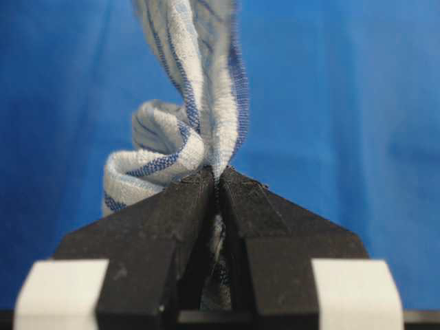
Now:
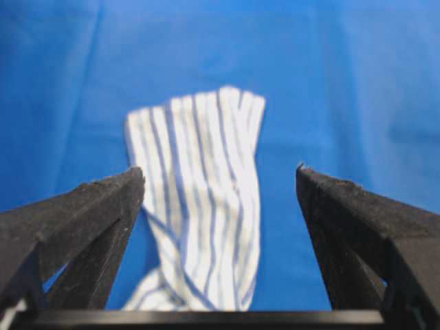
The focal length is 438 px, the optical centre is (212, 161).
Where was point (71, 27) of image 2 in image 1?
[82, 33]
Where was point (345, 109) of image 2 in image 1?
[345, 130]
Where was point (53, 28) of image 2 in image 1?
[65, 34]
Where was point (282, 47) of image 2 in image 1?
[286, 66]
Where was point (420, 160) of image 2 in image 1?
[414, 184]
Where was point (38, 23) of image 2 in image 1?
[49, 27]
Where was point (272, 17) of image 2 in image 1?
[278, 35]
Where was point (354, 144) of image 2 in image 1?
[352, 165]
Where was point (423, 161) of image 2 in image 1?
[417, 184]
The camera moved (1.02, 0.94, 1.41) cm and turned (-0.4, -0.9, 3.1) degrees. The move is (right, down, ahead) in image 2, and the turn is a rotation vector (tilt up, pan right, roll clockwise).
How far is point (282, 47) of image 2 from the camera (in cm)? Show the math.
Same point in image 1: (286, 66)
Lens distortion: small
With the camera's turn undone = (286, 66) rotated by (0.4, 0.9, -3.1) degrees = (288, 58)
Disparity in y = 58 − 47 = 11 px
Pixels from centre = 58 − 161 = -103 px
Depth = (focal length × move down − pixels from centre × move ahead) / disparity = (438 × 0.94 − (-103) × 1.41) / 11 = (411.72 − (-145.23)) / 11 = 556.95 / 11 = 50.6 cm
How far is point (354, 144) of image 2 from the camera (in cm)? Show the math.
Same point in image 1: (352, 165)
Lens distortion: small
With the camera's turn undone = (352, 165) rotated by (0.4, 0.9, -3.1) degrees = (360, 154)
Disparity in y = 154 − 144 = 10 px
Pixels from centre = 154 − 161 = -7 px
Depth = (focal length × move down − pixels from centre × move ahead) / disparity = (438 × 0.94 − (-7) × 1.41) / 10 = (411.72 − (-9.87)) / 10 = 421.59 / 10 = 42.2 cm
